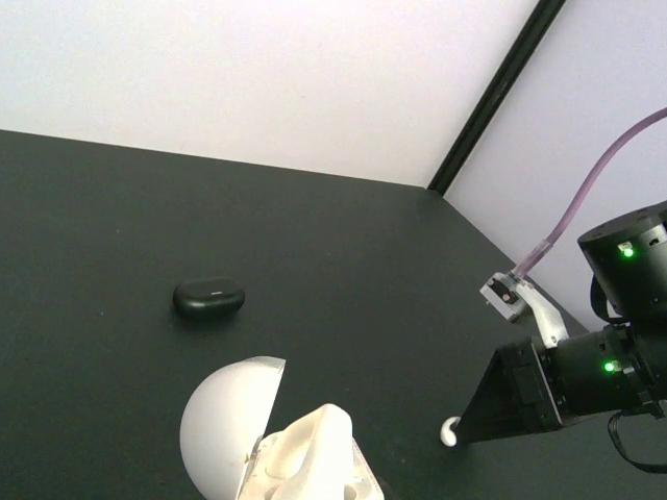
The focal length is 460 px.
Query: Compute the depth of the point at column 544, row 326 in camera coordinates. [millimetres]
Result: I'd say 356 millimetres.
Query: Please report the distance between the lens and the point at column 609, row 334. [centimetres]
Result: Estimated at 32.2 centimetres.
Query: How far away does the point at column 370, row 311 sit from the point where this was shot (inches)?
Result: Estimated at 20.0 inches.
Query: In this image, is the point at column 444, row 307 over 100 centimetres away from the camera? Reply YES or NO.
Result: NO.
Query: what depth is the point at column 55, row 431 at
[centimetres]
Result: 27.0 centimetres.
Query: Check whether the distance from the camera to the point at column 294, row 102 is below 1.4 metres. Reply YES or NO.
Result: YES.
